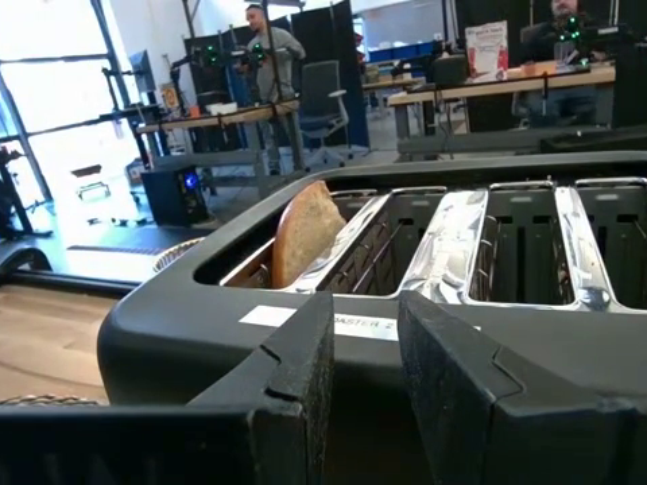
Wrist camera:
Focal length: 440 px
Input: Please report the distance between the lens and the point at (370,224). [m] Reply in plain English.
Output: The depth is 0.21 m.
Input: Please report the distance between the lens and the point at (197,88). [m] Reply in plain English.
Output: The depth is 3.11 m.
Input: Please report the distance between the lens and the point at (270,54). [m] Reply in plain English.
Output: The depth is 2.84 m.
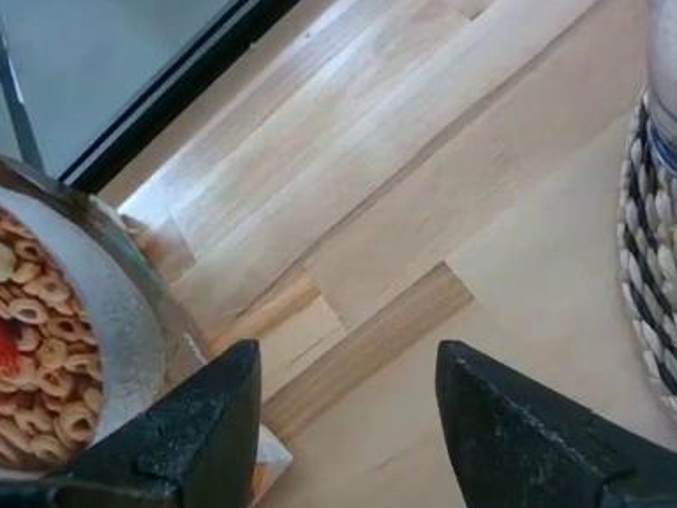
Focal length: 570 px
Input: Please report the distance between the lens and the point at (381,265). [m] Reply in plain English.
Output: The depth is 0.26 m.
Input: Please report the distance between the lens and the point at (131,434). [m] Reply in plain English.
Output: The depth is 0.07 m.
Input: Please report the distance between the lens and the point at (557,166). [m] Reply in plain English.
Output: The depth is 0.24 m.
